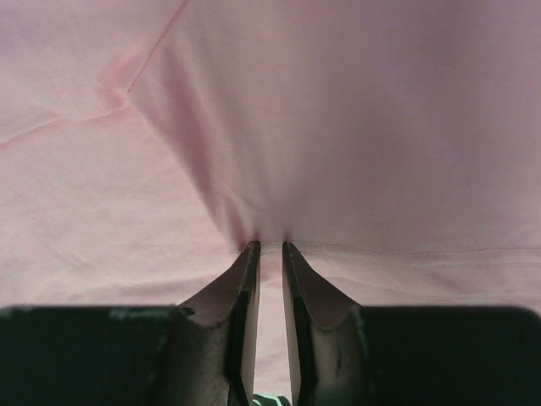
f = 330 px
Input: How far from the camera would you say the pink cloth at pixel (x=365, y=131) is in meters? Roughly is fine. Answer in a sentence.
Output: That's 0.11 m.
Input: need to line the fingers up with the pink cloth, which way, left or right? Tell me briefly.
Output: Right!
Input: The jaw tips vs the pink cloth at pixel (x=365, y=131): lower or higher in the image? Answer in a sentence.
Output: The jaw tips are lower in the image.
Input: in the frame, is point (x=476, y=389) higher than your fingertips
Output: No.
